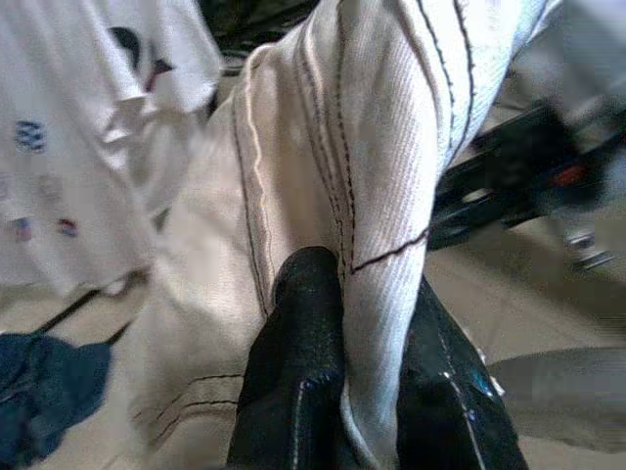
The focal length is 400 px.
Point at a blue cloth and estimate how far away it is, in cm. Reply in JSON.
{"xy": [53, 381], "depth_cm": 81.6}
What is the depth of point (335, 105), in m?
0.08
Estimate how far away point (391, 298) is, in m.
0.06
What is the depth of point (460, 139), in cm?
7.2
